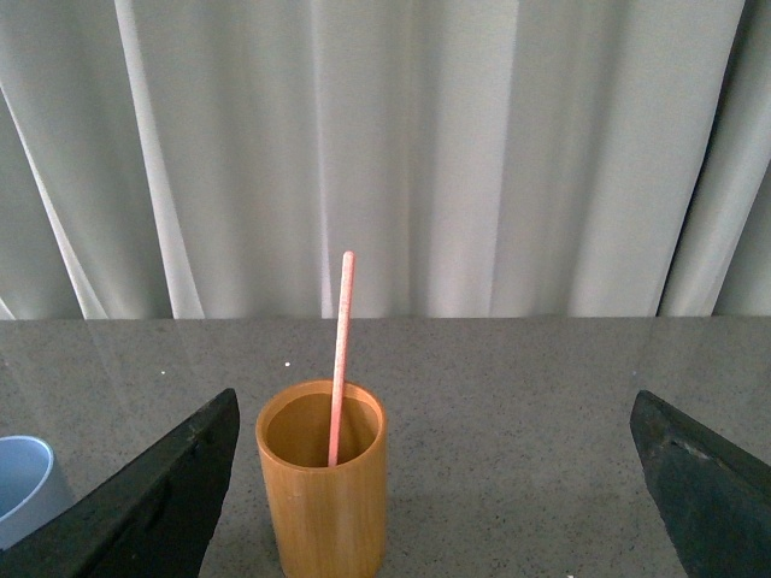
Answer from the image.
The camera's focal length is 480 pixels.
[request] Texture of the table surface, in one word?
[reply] Speckled
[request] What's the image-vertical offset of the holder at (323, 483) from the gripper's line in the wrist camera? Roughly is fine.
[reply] Should be 162 mm down.
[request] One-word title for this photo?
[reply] Tabletop
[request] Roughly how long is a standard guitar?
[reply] About one metre
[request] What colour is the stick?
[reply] Pale pink
